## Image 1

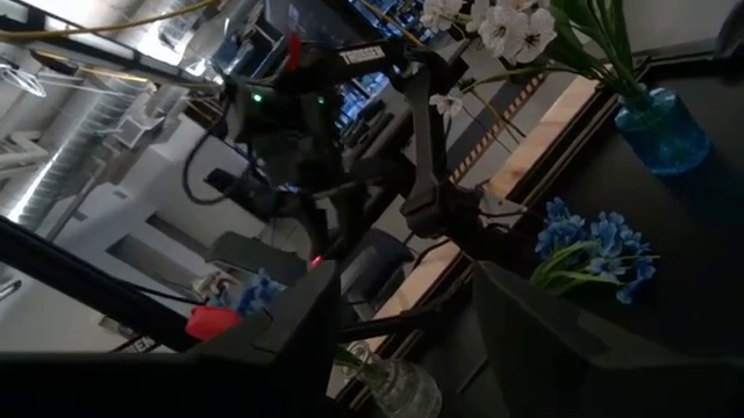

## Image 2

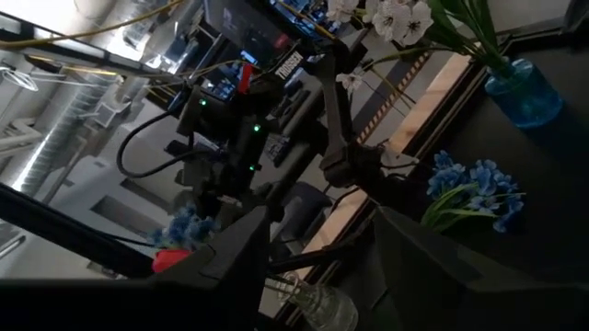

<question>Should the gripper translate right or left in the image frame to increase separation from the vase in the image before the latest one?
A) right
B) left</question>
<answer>B</answer>
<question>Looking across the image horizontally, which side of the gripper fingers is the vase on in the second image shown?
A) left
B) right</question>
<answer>B</answer>
